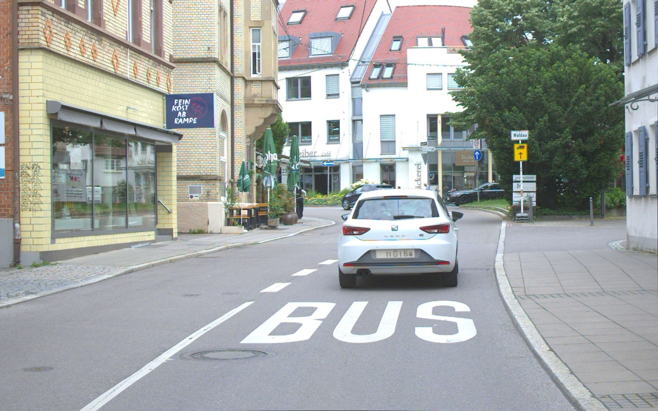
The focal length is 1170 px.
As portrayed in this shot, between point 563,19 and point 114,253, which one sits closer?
point 114,253

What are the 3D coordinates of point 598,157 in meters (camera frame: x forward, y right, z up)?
(42.05, 9.73, 1.57)

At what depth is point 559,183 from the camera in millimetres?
43561

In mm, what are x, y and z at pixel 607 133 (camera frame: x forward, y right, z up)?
(40867, 9769, 2340)

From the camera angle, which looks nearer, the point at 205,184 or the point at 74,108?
the point at 74,108

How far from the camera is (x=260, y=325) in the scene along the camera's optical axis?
43.0 feet

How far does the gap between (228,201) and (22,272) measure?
1718 centimetres

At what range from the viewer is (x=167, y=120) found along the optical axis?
30216mm

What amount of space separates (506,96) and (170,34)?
50.0 ft

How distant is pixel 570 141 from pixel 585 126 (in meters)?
0.92

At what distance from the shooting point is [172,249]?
88.1 feet

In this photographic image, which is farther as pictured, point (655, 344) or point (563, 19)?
point (563, 19)

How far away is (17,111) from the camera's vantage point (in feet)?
72.6

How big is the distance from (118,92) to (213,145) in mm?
11979

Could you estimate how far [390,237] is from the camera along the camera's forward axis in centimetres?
1617

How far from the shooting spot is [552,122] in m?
40.2

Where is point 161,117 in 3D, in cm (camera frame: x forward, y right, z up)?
(2963, -416, 211)

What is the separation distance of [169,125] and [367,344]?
65.6 ft

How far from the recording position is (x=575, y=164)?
4131cm

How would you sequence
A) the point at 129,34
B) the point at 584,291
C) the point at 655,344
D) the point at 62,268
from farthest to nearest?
the point at 129,34, the point at 62,268, the point at 584,291, the point at 655,344

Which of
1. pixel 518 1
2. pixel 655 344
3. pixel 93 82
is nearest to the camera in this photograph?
pixel 655 344

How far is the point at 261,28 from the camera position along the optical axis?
143ft

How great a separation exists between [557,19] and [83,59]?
38.1 meters
